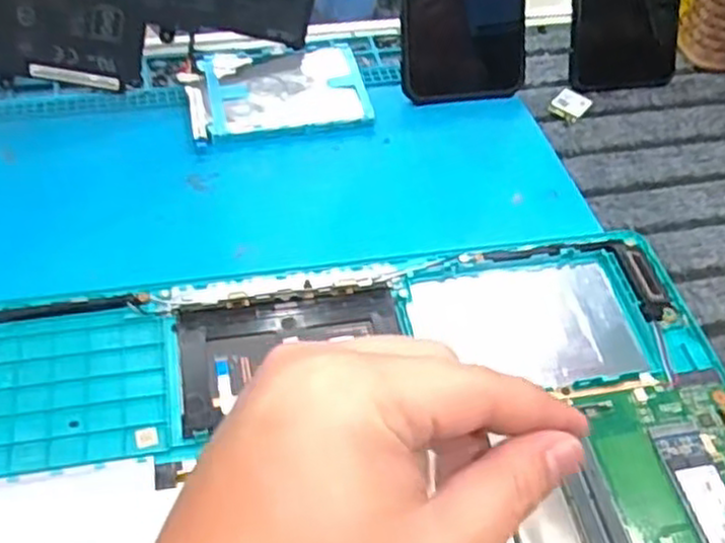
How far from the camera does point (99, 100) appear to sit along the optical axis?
471 mm

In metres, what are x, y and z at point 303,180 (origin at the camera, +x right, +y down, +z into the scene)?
(-0.034, -0.053, 0.435)

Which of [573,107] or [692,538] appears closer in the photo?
[692,538]

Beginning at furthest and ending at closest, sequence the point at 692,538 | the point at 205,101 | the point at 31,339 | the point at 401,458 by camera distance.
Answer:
the point at 205,101
the point at 31,339
the point at 692,538
the point at 401,458

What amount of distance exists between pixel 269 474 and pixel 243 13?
1.198 feet

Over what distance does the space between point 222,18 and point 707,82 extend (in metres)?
0.336

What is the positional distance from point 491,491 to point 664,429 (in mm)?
154

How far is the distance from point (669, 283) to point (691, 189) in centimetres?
9.2

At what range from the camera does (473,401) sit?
0.701 ft

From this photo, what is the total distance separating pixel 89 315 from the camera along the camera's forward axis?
1.180 ft

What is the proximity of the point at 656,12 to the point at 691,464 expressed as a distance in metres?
0.324

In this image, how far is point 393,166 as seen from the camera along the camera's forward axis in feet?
1.457

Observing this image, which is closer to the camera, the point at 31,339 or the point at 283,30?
the point at 31,339

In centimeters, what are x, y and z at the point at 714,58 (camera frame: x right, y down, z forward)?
(24.7, -15.0, 52.8)

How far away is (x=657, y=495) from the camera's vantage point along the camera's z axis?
31.1 centimetres

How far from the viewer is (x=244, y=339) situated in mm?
355

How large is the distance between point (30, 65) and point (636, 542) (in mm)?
415

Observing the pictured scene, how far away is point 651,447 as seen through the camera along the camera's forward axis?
32.6 centimetres

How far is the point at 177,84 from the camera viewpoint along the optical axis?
48.0 centimetres

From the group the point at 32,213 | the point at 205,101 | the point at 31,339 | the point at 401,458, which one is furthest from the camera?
the point at 205,101

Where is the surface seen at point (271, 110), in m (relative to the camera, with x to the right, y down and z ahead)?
(-0.056, -0.099, 0.461)

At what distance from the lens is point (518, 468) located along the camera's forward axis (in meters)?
0.221

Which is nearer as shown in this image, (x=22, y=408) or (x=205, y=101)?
(x=22, y=408)
